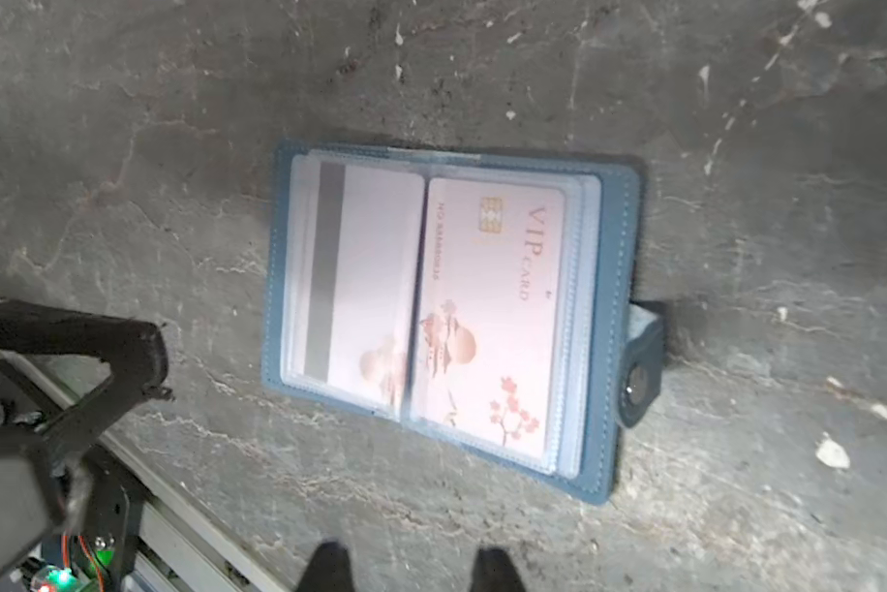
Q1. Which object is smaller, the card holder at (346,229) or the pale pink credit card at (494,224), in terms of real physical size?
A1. the pale pink credit card

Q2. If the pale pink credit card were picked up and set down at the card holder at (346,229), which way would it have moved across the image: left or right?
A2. left

